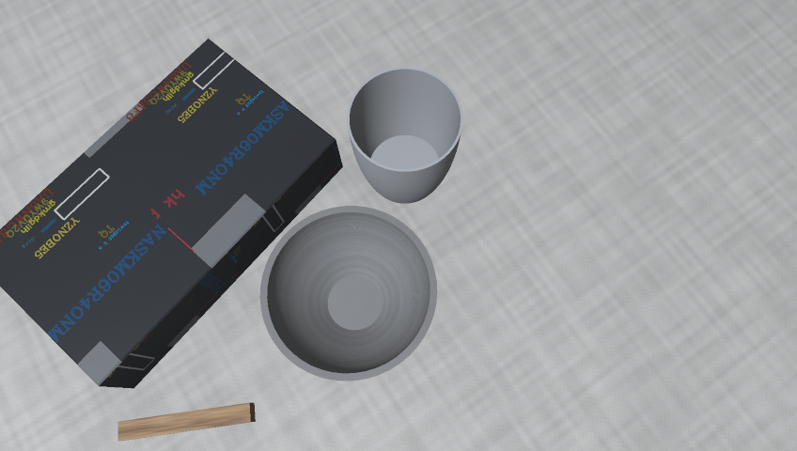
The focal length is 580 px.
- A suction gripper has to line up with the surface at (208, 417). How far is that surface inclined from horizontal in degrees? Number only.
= 0
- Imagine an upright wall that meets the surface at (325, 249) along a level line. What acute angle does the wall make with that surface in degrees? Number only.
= 38
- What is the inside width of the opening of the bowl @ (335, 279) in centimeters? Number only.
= 7.8
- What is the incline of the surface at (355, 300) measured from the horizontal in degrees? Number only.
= 0
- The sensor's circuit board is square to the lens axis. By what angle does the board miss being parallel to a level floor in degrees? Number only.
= 17
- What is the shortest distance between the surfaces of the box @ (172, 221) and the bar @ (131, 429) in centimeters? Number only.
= 1.6
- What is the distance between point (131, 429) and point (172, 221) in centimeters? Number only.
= 10.5
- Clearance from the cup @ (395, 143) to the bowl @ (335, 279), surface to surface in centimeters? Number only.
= 1.3
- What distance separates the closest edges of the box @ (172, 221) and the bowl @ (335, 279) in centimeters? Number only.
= 1.6
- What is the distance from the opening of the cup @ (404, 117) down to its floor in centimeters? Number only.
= 6.0
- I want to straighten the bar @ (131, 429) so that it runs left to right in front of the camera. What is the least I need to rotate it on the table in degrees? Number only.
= 8
